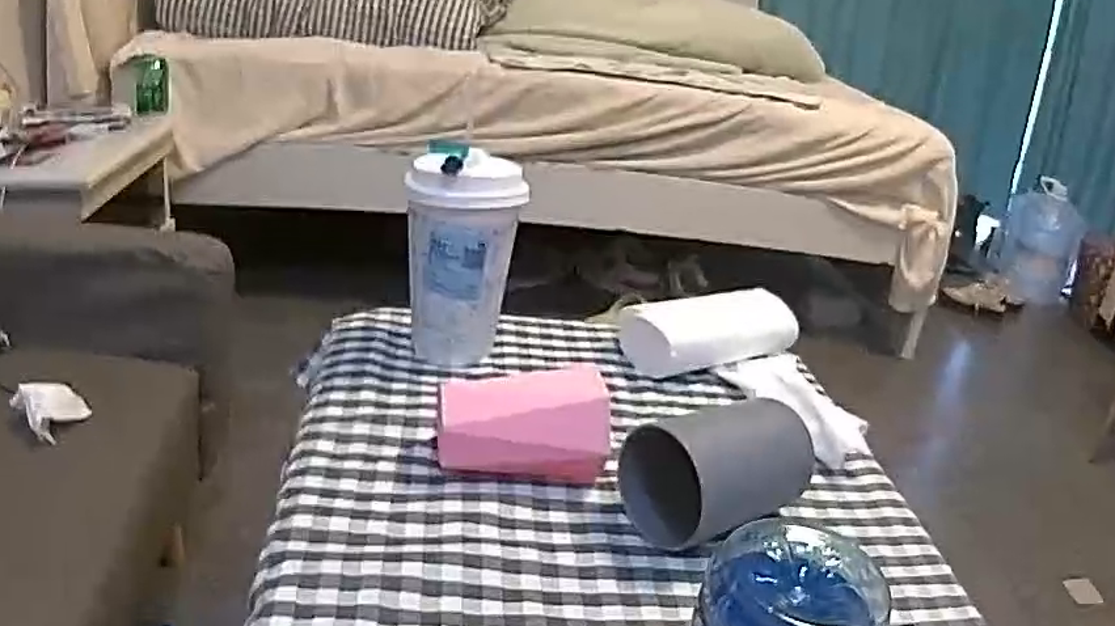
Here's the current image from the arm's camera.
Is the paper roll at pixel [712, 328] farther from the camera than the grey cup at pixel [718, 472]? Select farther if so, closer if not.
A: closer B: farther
B: farther
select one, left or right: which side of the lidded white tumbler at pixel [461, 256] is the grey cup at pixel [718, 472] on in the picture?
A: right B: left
A: right
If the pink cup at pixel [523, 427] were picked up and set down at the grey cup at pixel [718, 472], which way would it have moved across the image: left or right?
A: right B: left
A: right
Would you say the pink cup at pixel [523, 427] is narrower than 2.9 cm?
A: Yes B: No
B: No
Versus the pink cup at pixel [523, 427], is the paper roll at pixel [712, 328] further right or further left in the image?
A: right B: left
A: right
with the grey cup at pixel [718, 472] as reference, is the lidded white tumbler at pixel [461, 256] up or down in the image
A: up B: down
A: up
